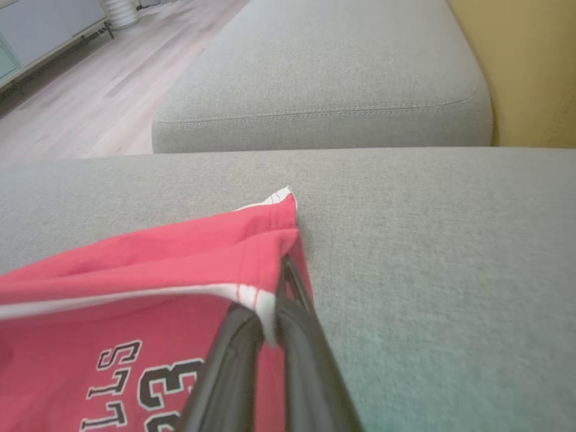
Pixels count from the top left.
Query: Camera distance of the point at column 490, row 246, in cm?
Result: Approximately 19.0 centimeters.
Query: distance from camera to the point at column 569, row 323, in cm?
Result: It's roughly 15.0 centimeters from the lens.
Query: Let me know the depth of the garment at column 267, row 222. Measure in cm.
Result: Looks like 19.2 centimeters.
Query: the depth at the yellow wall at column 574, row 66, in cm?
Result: Somewhere near 31.4 centimeters.
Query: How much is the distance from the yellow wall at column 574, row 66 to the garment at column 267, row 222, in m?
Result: Just about 0.363 meters.
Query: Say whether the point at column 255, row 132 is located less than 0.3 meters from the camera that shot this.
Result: no
